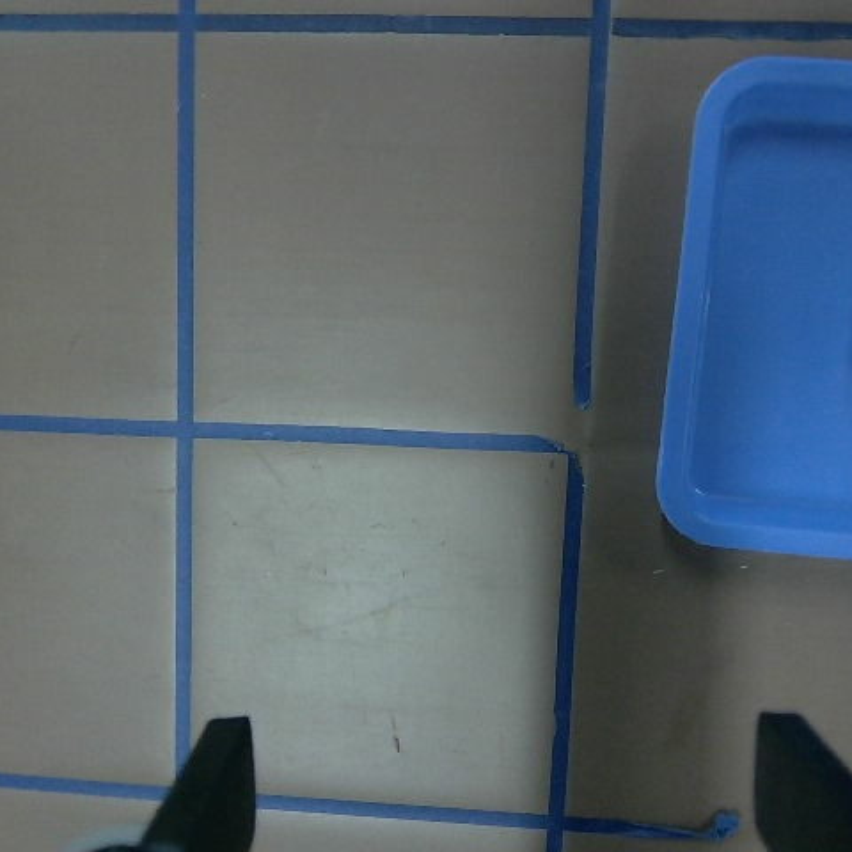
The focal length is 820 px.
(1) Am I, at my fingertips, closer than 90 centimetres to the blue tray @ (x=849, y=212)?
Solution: yep
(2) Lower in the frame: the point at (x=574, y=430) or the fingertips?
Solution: the fingertips
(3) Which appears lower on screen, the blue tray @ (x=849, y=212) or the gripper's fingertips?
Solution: the gripper's fingertips
